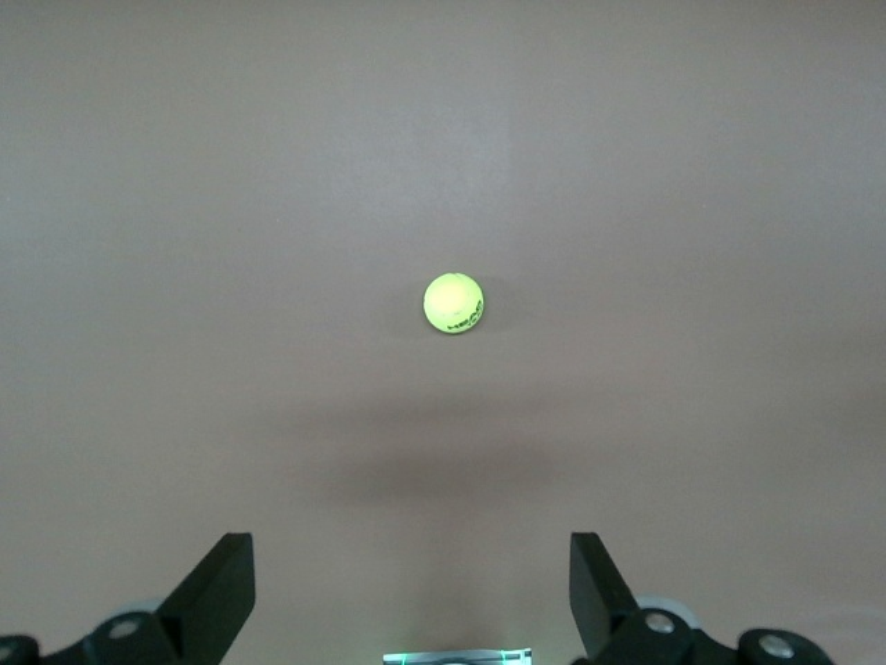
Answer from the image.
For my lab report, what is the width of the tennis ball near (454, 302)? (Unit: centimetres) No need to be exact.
7 centimetres
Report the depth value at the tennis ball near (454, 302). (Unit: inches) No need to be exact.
23 inches
